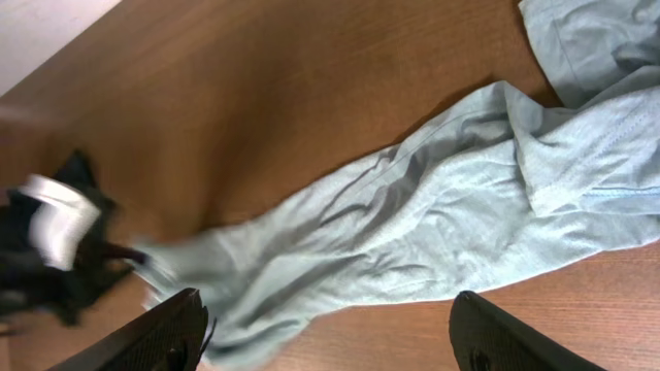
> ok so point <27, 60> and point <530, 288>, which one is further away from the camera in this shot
Point <27, 60>
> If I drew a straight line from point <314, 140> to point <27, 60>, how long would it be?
28.0 in
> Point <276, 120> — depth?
15.4 in
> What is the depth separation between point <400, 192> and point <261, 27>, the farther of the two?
3.5 in
